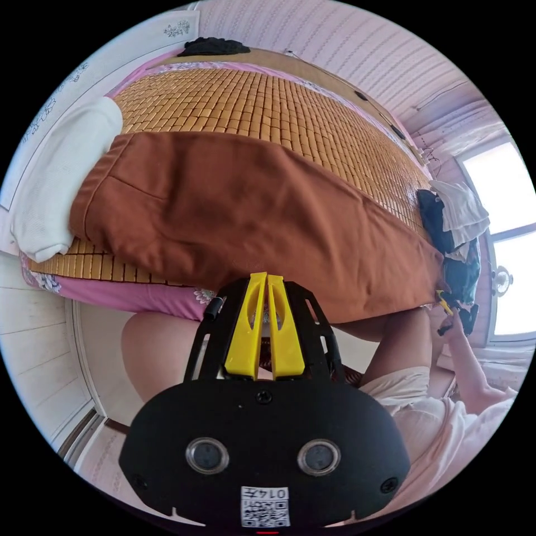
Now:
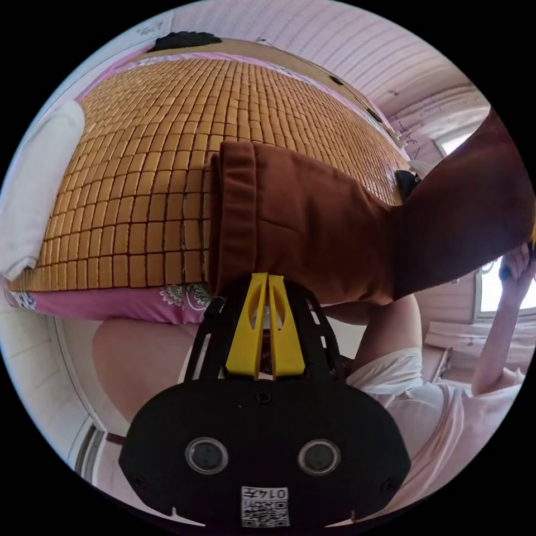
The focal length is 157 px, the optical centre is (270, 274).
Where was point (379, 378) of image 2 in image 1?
[387, 393]
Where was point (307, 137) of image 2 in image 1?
[334, 157]
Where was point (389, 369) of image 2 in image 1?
[398, 385]
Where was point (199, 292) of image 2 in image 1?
hidden
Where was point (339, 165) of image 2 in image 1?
[362, 185]
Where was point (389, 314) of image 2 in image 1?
[401, 332]
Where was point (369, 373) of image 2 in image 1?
[378, 387]
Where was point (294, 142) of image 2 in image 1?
[322, 162]
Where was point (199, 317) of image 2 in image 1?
hidden
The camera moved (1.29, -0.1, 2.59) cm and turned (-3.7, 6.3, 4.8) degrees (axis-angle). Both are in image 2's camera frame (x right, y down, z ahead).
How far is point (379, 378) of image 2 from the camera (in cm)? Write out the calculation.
Same point in image 1: (387, 393)
Lens distortion: too large to triangulate
Depth by eye ≈ 25.3 cm
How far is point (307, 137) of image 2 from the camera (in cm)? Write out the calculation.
Same point in image 1: (334, 157)
Lens distortion: too large to triangulate
Depth by eye ≈ 28.9 cm
